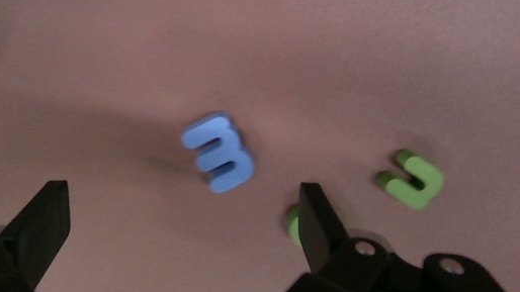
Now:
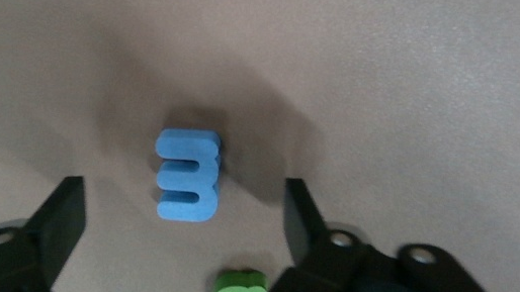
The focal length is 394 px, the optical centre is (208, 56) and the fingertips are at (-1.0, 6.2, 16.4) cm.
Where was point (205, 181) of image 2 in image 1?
[233, 148]
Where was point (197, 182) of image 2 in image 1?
[228, 152]
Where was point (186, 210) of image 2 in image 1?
[231, 177]
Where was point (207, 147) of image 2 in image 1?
[220, 123]
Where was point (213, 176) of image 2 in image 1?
[237, 141]
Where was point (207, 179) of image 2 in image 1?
[234, 146]
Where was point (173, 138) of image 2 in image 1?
[194, 130]
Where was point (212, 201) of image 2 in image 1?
[247, 160]
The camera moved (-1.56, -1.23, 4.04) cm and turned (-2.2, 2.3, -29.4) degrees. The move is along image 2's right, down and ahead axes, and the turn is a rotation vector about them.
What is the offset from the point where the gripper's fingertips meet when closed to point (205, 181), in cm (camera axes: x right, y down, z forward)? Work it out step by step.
Same point in image 1: (233, 148)
Lens distortion: small
Without the rotation = (233, 148) rotated by (2.2, -2.3, 29.4) degrees = (173, 129)
Parallax in y = 129 - 181 = -52 px
Pixels from centre = 129 - 56 = 73 px
Depth = (focal length × move down - pixels from centre × move ahead) / parallax = (394 × (-1.23) - 73 × 4.04) / (-52) = (-484.62 - 294.92) / (-52) = -779.54 / (-52) = 15.0 cm
Right of the camera = (x - centre x) × depth / focal length = (205 - 208) × 15.0 / 394 = -0.1 cm
Down from the camera = (y - centre y) × depth / focal length = (181 - 56) × 15.0 / 394 = 4.8 cm
From the fingertips = (right, down, depth) - fingertips = (-0.1, 4.8, 15.0) - (-1.0, 6.2, 16.4) = (0.9, -1.4, -1.4) cm
Between the fingers? maybe
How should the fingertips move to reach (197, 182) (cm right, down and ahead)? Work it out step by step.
Same point in image 1: (228, 152)
Lens distortion: small
Without the rotation = (228, 152) rotated by (2.2, -2.3, 29.4) degrees = (167, 130)
Parallax in y = 130 - 182 = -52 px
Pixels from centre = 130 - 56 = 74 px
Depth = (focal length × move down - pixels from centre × move ahead) / parallax = (394 × (-1.23) - 74 × 4.04) / (-52) = (-484.62 - 298.96) / (-52) = -783.58 / (-52) = 15.1 cm
Right of the camera = (x - centre x) × depth / focal length = (197 - 208) × 15.1 / 394 = -0.4 cm
Down from the camera = (y - centre y) × depth / focal length = (182 - 56) × 15.1 / 394 = 4.8 cm
From the fingertips = (right, down, depth) - fingertips = (-0.4, 4.8, 15.1) - (-1.0, 6.2, 16.4) = (0.6, -1.4, -1.3) cm
Between the fingers? maybe
